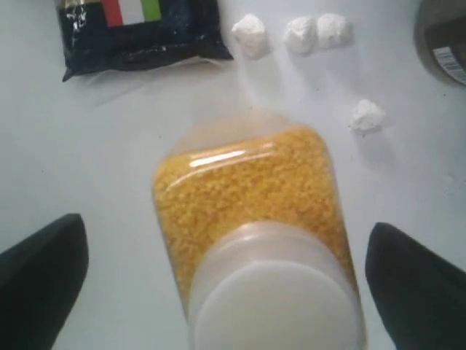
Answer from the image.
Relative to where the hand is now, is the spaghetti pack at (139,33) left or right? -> left
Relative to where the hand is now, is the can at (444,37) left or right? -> right
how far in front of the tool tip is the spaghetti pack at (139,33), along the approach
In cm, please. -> 11.8 cm
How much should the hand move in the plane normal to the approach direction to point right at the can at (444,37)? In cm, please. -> 11.5 cm to the right; 6.5 cm up
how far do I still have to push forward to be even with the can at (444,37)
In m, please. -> 0.102 m
